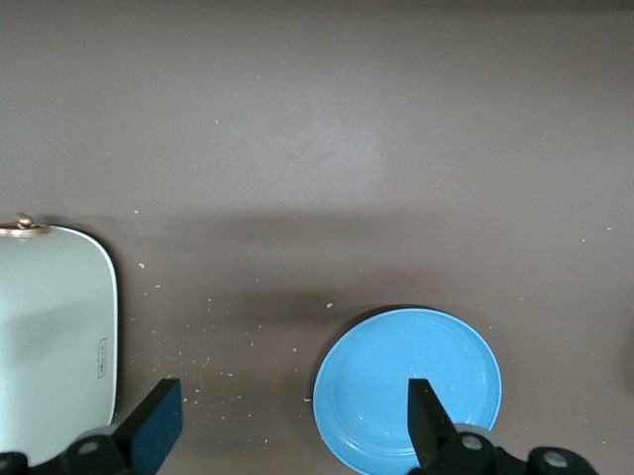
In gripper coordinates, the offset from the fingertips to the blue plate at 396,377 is 92 mm right, 107 mm down and 242 mm forward.
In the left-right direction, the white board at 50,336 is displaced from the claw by 190 mm left.
